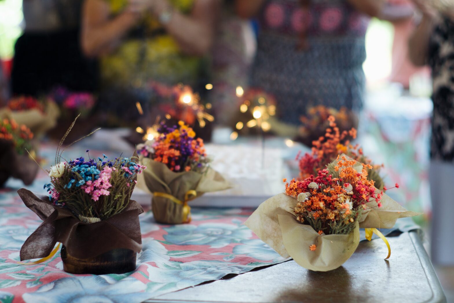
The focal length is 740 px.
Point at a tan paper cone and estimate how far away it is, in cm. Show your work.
Position in the image: (176, 188)
Edge pixels: (139, 185), (227, 181)
Apparent span = √((227 − 139)² + (185 − 181)²) = 88 px
Real span ≈ 14.4 cm
Depth = focal length × real span ÷ apparent span = 740 × 14.4 ÷ 88 = 121.1 cm
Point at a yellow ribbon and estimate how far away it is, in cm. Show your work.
Position in the image: (44, 258)
Edge pixels: (19, 263), (59, 247)
Apparent span = √((59 − 19)² + (263 − 247)²) = 43 px
Real span ≈ 6.0 cm
Depth = focal length × real span ÷ apparent span = 740 × 6.0 ÷ 43 = 103.3 cm
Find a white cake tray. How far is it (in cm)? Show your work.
Position in the image: (210, 199)
Edge pixels: (131, 197), (269, 197)
Apparent span = 269 − 131 = 138 px
Real span ≈ 25.4 cm
Depth = focal length × real span ÷ apparent span = 740 × 25.4 ÷ 138 = 136.2 cm
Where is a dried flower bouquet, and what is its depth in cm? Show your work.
Position in the image: (326, 216)
Edge pixels: (258, 235), (397, 186)
Apparent span = √((397 − 258)² + (235 − 186)²) = 147 px
Real span ≈ 20.1 cm
Depth = focal length × real span ÷ apparent span = 740 × 20.1 ÷ 147 = 101.2 cm
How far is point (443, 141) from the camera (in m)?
1.832
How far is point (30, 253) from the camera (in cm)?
98.4
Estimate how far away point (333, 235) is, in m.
0.982
